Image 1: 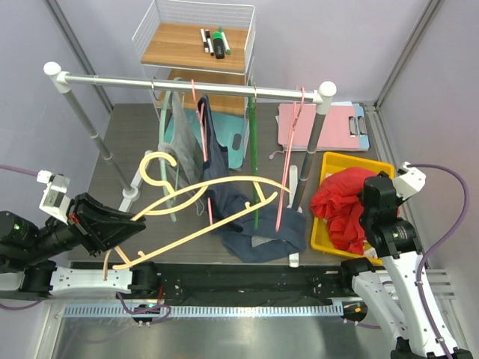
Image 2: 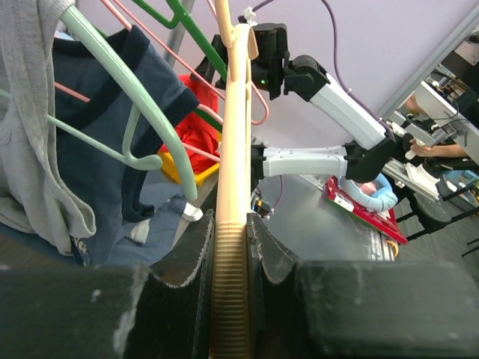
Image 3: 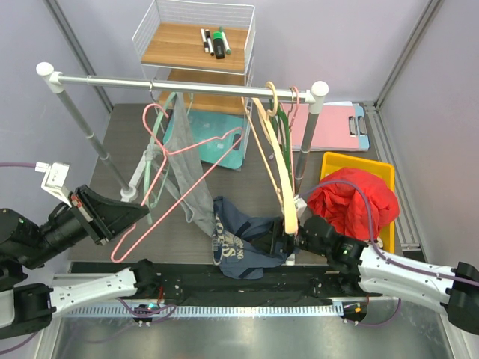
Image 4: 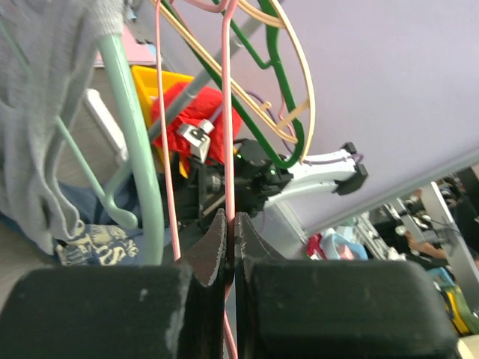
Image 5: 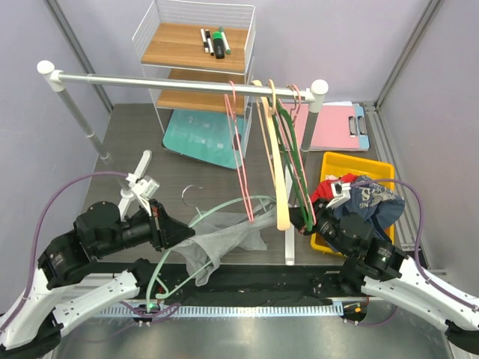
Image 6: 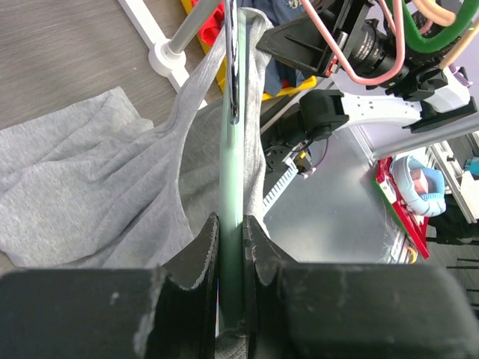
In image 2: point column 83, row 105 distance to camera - 26.9 centimetres.
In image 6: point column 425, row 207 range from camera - 85.2 centimetres.
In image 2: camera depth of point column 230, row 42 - 19.1 centimetres.
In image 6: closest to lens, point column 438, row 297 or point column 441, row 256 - Point column 438, row 297.
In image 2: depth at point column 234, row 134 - 15.6 centimetres.
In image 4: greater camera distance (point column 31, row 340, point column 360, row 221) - Point column 360, row 221.
